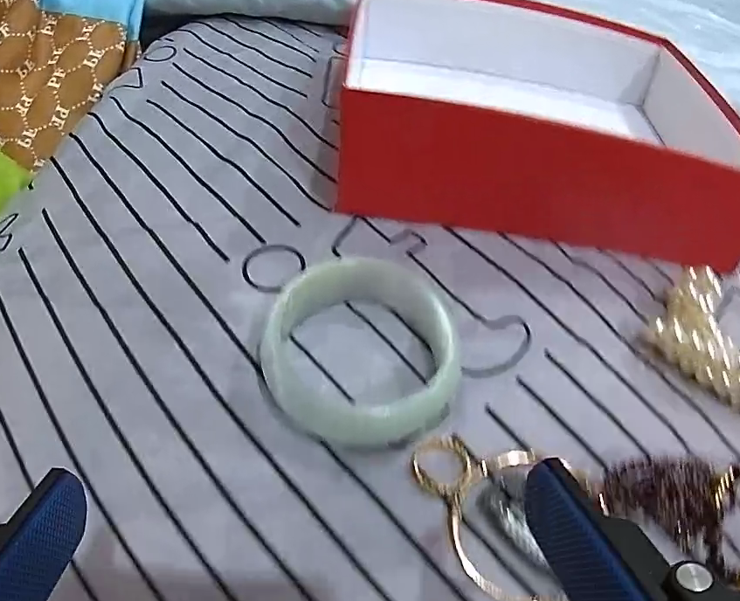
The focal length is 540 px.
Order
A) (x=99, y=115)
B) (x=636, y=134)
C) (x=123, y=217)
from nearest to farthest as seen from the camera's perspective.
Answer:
(x=123, y=217) < (x=99, y=115) < (x=636, y=134)

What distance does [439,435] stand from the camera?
18.6cm

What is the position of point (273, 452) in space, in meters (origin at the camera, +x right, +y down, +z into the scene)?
(-0.032, 0.051, 0.173)

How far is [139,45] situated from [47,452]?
0.356m

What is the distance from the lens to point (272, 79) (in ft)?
1.076

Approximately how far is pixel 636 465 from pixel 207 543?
15.0 centimetres

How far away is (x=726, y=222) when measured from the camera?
0.232 m

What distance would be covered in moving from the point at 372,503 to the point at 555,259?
0.477 ft

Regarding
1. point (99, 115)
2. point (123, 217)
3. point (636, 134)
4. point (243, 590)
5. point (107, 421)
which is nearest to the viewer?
point (243, 590)

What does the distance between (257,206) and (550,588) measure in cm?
20.2

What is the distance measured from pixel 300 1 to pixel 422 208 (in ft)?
0.778

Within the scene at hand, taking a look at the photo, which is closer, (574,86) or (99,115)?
(99,115)

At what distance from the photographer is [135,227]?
0.751 feet

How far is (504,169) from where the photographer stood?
0.225m

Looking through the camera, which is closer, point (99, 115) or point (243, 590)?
point (243, 590)

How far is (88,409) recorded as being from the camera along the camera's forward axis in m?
0.171

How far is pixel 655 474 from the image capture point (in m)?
0.168

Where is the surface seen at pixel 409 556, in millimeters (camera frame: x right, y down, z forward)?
(14, 81, 158)

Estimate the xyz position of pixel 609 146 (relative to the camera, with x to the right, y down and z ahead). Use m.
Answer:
(0.105, -0.066, 0.209)

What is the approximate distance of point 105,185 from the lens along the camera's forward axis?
246mm

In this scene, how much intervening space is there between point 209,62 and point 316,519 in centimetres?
31.7

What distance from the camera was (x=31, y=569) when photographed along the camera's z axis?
7.6 cm
